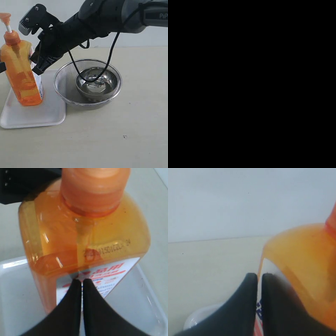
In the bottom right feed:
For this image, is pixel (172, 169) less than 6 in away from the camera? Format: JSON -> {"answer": false}
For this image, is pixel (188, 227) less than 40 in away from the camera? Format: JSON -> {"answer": true}
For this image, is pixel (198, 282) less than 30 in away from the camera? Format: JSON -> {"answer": true}
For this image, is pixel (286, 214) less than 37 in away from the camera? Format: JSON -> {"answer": true}
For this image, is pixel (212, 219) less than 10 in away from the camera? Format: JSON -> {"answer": false}
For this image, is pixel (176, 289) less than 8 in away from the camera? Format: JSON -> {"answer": false}
